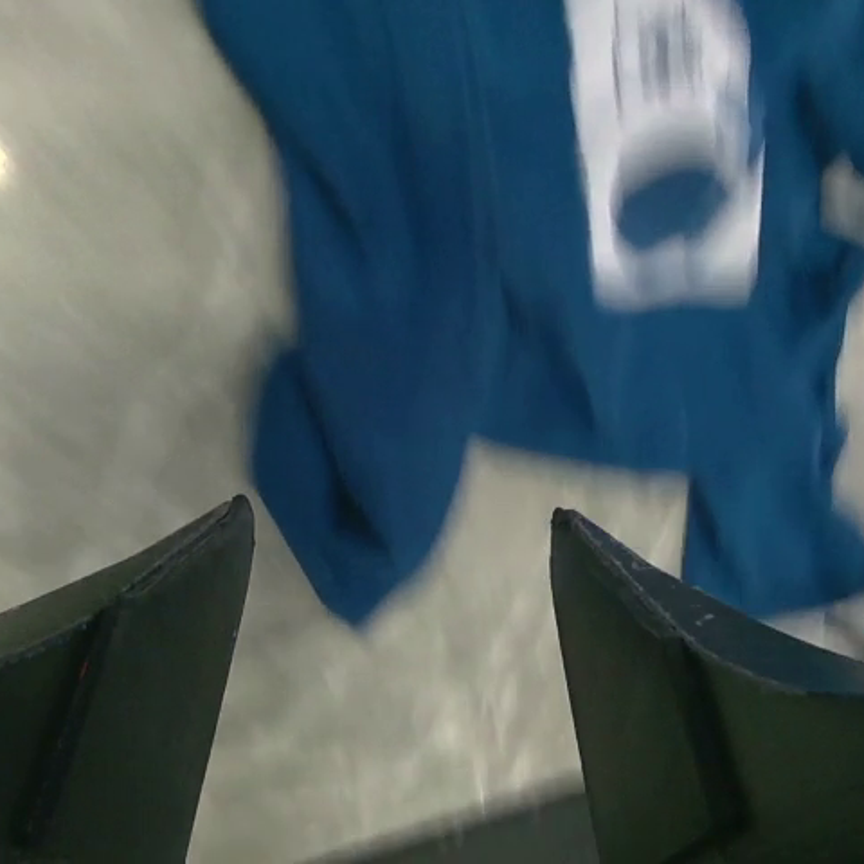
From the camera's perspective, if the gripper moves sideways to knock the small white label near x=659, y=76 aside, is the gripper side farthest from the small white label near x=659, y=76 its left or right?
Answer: left
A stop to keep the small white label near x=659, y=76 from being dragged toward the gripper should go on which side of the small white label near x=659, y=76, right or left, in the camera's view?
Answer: left
